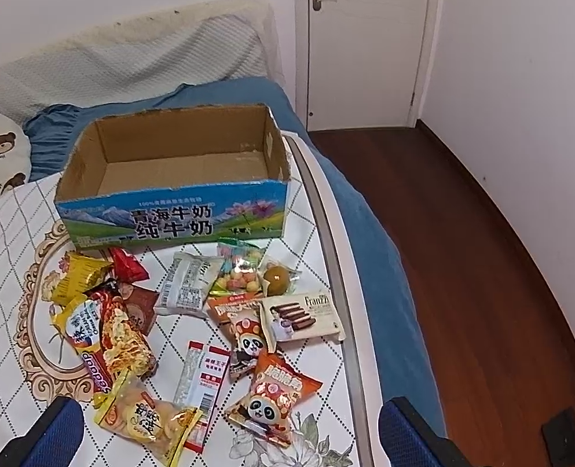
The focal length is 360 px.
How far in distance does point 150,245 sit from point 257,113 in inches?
12.73

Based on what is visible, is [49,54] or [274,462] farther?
[49,54]

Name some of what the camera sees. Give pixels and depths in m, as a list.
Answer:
- orange panda bag (271, 396): 0.402 m
- white chocolate biscuit box (303, 315): 0.495 m
- open cardboard box (170, 220): 0.503 m
- white wrapped packet (187, 286): 0.499 m

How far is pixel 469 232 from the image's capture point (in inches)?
69.48

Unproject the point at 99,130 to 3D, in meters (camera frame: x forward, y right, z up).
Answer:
(0.619, -0.355, 0.217)

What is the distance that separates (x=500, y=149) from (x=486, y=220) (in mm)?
412

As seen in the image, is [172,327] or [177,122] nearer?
[172,327]

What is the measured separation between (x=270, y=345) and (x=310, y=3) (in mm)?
1847

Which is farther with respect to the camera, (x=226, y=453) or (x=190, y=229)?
(x=190, y=229)

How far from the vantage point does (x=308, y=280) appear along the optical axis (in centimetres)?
53.2

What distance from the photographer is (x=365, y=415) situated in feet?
1.414

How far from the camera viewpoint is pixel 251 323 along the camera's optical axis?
1.568 feet

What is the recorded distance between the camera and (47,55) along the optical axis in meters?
1.383

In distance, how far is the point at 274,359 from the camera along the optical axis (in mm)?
446

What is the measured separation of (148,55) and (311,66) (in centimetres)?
90.3

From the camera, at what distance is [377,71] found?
204.0cm

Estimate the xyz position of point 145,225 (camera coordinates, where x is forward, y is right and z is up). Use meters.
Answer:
(0.501, -0.208, 0.015)

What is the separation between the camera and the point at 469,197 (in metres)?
1.958
